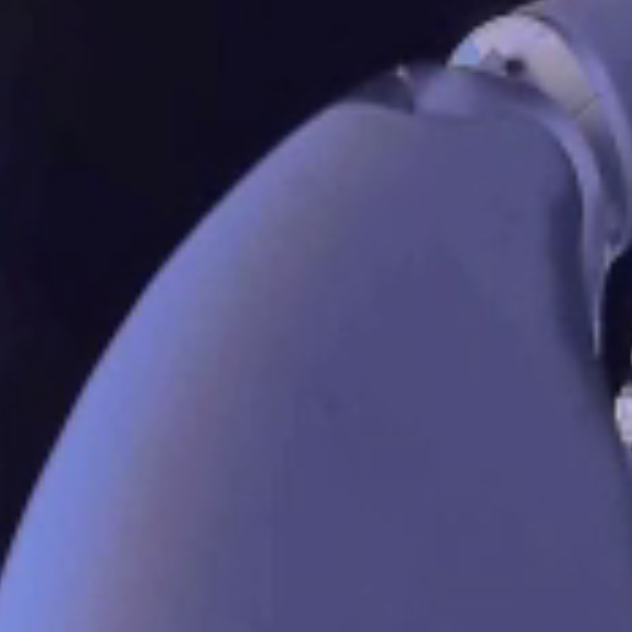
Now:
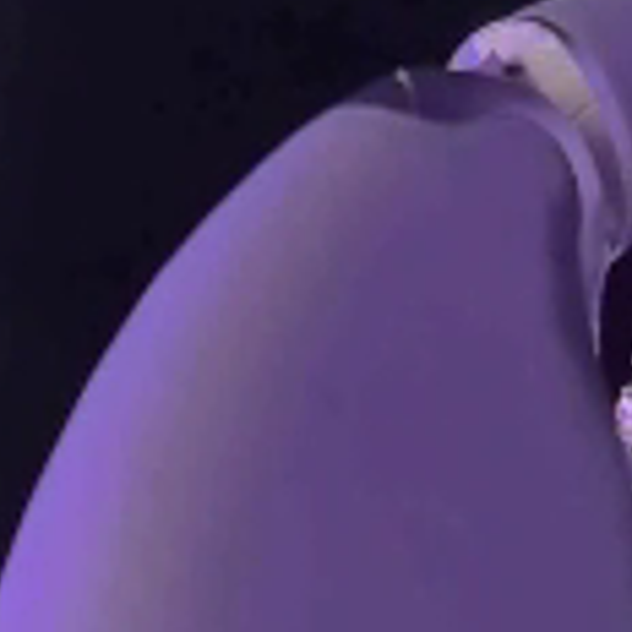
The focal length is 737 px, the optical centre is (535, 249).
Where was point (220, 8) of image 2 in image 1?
out of view
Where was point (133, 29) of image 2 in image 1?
[143, 22]
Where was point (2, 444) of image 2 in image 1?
[14, 436]
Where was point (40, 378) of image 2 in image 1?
[52, 370]
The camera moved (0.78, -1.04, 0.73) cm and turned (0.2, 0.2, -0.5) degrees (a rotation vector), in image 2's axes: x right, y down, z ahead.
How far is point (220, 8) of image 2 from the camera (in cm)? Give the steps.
In image 1: out of view, so can't triangulate
Depth ≈ 77.5 cm
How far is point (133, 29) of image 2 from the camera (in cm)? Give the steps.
In image 1: (143, 22)
Lens distortion: too large to triangulate
Depth ≈ 82.4 cm
